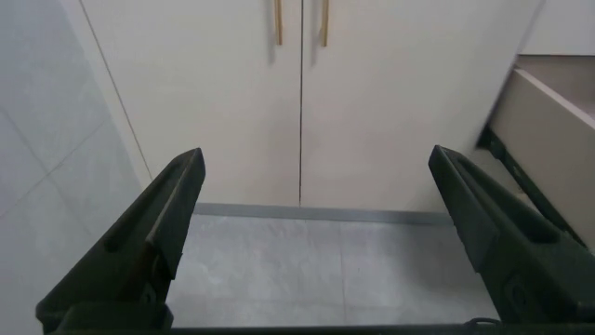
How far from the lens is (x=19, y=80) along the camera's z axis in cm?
49.4

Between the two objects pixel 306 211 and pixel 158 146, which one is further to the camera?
pixel 306 211

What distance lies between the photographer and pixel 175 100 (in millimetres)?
679

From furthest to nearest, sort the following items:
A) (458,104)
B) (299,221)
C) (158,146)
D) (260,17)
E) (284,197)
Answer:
(299,221)
(284,197)
(158,146)
(458,104)
(260,17)

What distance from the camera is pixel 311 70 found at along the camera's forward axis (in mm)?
625

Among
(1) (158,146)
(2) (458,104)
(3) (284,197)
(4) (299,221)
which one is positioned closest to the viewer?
(2) (458,104)

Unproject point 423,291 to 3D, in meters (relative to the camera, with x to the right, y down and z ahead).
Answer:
(0.347, 0.324, 0.830)

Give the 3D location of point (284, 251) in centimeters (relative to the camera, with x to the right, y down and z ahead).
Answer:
(-3.9, 23.8, 92.6)

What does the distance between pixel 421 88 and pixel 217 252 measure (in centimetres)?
71.3

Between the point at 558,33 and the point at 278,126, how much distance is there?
570 mm

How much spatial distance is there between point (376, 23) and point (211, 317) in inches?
30.52

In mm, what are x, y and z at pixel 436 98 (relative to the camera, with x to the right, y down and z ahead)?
(299, -161, 650)

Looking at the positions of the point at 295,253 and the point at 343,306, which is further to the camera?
the point at 295,253

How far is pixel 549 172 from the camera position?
52.3 cm

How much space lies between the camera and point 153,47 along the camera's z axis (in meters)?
0.606

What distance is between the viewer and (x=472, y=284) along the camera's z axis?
33.15 inches

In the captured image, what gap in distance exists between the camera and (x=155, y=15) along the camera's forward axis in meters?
0.566

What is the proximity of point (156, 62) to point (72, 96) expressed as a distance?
0.175 meters

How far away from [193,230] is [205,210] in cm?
7.2

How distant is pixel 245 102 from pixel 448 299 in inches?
28.86

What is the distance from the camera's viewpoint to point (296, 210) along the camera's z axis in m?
0.981

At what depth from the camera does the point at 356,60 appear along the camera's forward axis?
60.8 cm

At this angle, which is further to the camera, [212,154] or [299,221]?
[299,221]
